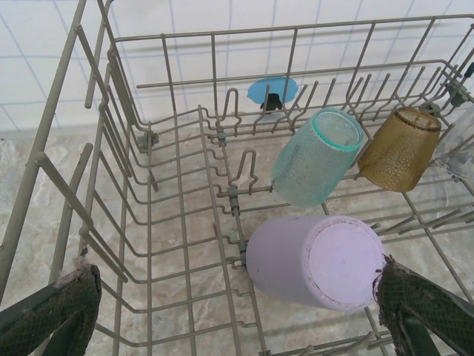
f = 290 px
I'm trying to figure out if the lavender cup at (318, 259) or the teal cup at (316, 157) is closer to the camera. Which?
The lavender cup, I think.
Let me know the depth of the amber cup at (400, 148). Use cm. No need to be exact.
It's 32 centimeters away.
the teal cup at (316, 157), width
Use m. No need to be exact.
0.07 meters
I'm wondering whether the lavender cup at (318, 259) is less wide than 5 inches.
yes
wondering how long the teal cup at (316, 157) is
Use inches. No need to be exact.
I'd guess 5 inches.
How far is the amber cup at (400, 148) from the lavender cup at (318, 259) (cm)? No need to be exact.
Around 20 centimeters.
